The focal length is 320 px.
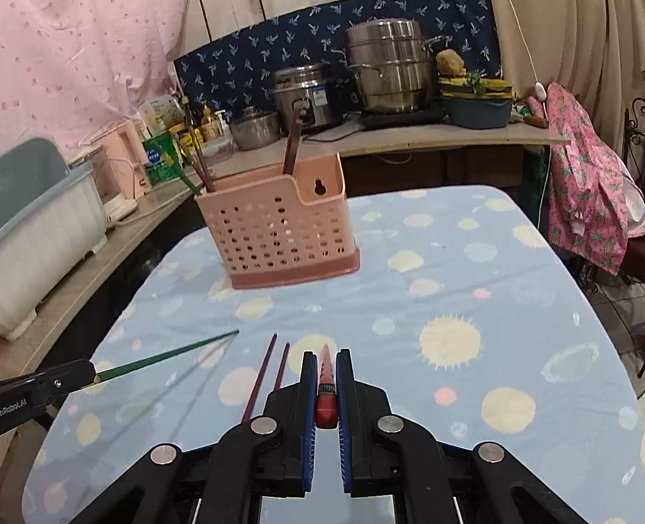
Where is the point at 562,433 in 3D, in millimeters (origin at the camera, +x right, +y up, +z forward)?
(190, -132, 176)

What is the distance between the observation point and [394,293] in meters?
0.368

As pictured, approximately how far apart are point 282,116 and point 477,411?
1146mm

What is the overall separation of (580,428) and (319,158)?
1.338 feet

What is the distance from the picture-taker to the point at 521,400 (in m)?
0.215

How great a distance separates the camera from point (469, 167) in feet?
2.927

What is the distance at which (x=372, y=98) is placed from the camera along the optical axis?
37.85 inches

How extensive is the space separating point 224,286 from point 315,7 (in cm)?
123.8

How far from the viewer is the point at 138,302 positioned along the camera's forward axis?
49.2cm

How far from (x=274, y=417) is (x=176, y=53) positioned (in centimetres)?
172.0

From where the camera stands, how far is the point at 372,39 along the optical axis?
0.824 meters

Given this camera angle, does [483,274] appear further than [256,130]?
No

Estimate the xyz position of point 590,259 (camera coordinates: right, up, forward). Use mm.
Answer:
(882, 25, 801)

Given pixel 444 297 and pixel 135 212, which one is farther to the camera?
pixel 135 212

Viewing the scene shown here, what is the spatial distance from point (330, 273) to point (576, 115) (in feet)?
3.484

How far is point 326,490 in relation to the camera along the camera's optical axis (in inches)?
7.87

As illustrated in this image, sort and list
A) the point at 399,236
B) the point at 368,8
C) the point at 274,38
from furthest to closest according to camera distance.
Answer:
1. the point at 274,38
2. the point at 368,8
3. the point at 399,236

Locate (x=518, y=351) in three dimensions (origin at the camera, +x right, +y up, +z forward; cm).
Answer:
(18.4, -8.1, 25.5)

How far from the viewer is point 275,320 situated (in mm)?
375

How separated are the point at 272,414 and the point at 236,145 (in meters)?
1.201

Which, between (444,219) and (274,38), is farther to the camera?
(274,38)

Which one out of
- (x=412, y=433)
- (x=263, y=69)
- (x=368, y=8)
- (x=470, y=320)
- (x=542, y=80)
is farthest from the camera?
(x=263, y=69)

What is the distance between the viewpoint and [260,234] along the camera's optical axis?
15.94 inches
